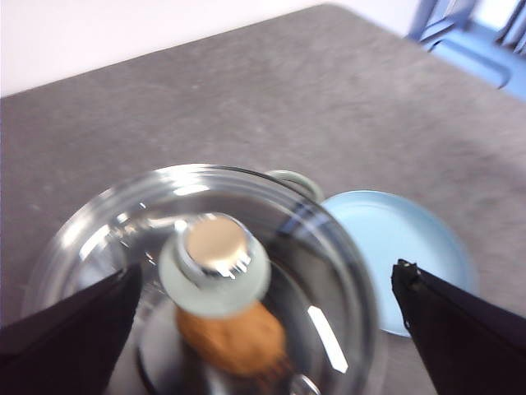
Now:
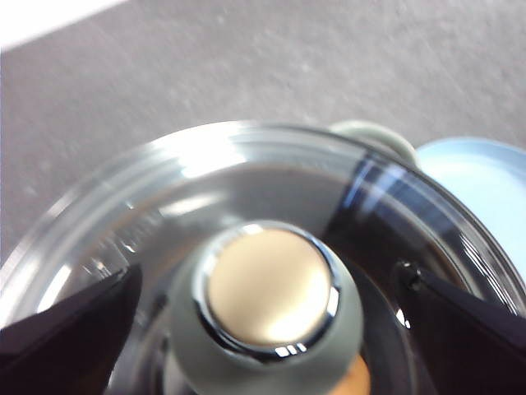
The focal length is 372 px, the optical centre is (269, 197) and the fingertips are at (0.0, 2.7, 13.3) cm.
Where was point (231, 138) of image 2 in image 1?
[199, 173]
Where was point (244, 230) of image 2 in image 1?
[207, 216]
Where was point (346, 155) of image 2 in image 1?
[275, 191]
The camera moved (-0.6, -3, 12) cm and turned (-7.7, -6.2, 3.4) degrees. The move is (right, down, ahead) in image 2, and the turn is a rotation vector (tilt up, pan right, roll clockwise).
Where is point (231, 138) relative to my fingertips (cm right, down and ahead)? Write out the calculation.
Same point in image 1: (199, 173)
Lens distortion: small, but the shift is too small to rely on once the turn is undone
Depth ≈ 22.7 cm
Right of the camera = (x - centre x) · depth / focal length = (231 - 269) · 22.7 / 372 = -2.3 cm
Down from the camera = (y - centre y) · depth / focal length = (138 - 197) · 22.7 / 372 = -3.6 cm
From the fingertips = (right, down, depth) - fingertips = (-2.3, -3.6, 22.7) - (0.0, 2.7, 13.3) = (-2.3, -6.3, 9.4) cm
Is that point where the fingertips would close? no
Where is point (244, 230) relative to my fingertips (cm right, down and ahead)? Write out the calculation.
Same point in image 1: (207, 216)
Lens distortion: small
Without the rotation = (207, 216) rotated by (7.7, 6.2, -3.4) degrees = (248, 168)
Disparity in y = 168 - 230 = -62 px
Pixels from centre = 168 - 197 = -29 px
Depth = (focal length · move down - pixels from centre · move ahead) / disparity = (372 · (-3) - (-29) · 12) / (-62) = (-1116 - (-348)) / (-62) = -768 / (-62) = 12.4 cm
Right of the camera = (x - centre x) · depth / focal length = (244 - 269) · 12.4 / 372 = -0.8 cm
Down from the camera = (y - centre y) · depth / focal length = (230 - 197) · 12.4 / 372 = 1.1 cm
From the fingertips = (right, down, depth) - fingertips = (-0.8, 1.1, 12.4) - (0.0, 2.7, 13.3) = (-0.8, -1.6, -0.9) cm
Is that point where the fingertips would close? maybe
